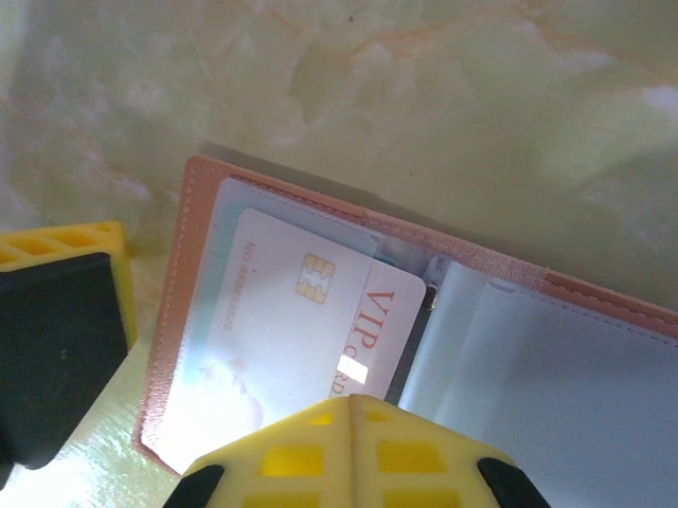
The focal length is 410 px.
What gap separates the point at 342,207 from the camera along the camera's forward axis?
0.355 ft

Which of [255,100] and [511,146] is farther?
[255,100]

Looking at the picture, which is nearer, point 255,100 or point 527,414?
point 527,414

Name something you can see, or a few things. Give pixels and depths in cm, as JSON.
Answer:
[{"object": "silver-white credit card", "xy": [281, 312], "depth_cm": 11.5}, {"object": "card holder", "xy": [167, 318], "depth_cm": 13.5}]

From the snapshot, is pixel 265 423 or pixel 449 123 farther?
pixel 265 423

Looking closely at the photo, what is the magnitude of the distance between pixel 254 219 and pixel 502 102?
0.229 feet

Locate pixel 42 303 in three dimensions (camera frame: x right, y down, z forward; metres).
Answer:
(-0.066, 0.011, 0.090)

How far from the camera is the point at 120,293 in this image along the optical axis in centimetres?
11.3

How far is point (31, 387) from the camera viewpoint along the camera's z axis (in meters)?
0.09

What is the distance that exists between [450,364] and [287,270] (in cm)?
4.8

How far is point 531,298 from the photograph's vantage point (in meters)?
0.09

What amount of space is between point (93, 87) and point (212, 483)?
0.474ft

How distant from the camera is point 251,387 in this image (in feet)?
0.40

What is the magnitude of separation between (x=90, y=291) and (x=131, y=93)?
7.4 centimetres

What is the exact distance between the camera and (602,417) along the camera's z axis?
88mm

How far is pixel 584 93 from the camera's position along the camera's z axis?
0.290 feet

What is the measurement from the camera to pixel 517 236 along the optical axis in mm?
96

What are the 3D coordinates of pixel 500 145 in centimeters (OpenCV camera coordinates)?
(3.7, -2.5, 9.6)
